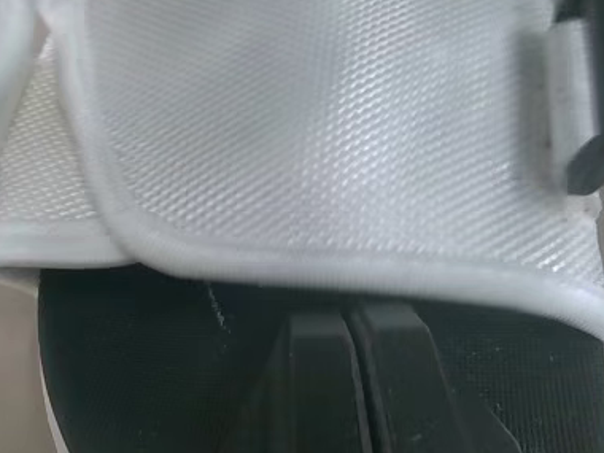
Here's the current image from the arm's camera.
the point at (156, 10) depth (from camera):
105 millimetres
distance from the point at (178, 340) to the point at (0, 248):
30 millimetres
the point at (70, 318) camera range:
102 millimetres
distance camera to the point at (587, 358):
96 millimetres
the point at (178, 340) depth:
97 millimetres
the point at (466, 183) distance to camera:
91 millimetres
